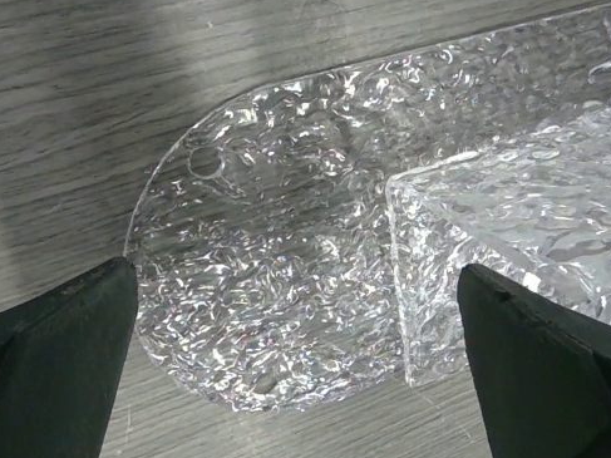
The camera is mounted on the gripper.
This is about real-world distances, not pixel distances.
As the crow flies, the spot at pixel x=394, y=325 to the spot at pixel x=5, y=83 is 5.8 in.
In the comparison between the tray seen at x=600, y=218 and the spot at pixel x=563, y=454, the closer to the camera is the spot at pixel x=563, y=454.
In this image, the depth of the spot at pixel x=42, y=356 is roughly 3.8 in.
